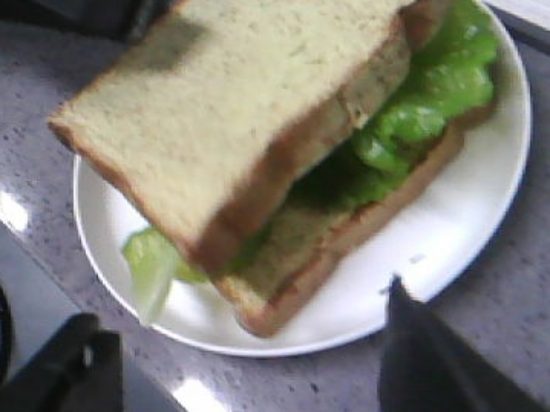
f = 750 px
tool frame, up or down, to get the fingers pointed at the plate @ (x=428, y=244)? Down.
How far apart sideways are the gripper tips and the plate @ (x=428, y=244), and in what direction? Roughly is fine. Right by 7 centimetres.
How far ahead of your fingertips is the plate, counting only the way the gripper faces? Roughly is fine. 15 centimetres.
